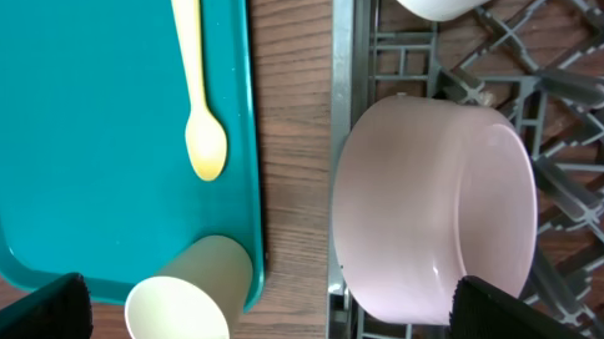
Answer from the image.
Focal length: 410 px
Input: At what distance from the camera does point 34,67 appear in cm? Round it. Reply in plain English.
Output: 33 centimeters.
Input: At what distance from the camera does point 568,160 appear in cm? Round it. Reply in plain English.
Output: 26 centimeters.
Input: At what distance from the camera does point 477,296 appear in cm? Round it. Reply in plain English.
Output: 9 centimeters.
Input: At what distance from the camera does point 337,94 appear in cm? Round it. Reply in plain English.
Output: 19 centimeters.
Input: At what distance from the camera does point 225,131 appear in cm? Round it. Reply in plain English.
Output: 31 centimeters.
